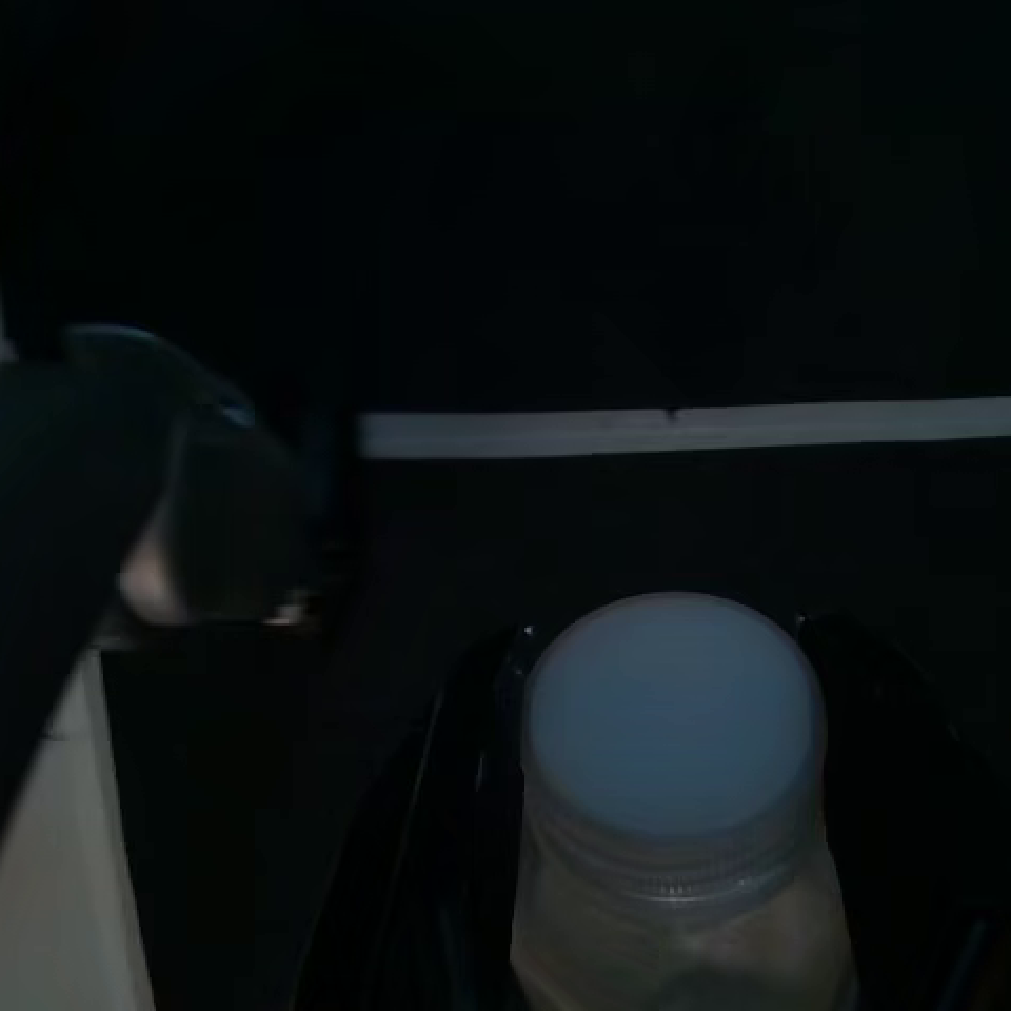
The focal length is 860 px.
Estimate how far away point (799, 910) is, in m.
0.081
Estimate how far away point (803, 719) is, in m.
0.084
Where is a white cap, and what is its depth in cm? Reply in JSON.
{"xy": [675, 740], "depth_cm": 8.1}
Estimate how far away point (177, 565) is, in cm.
23.0
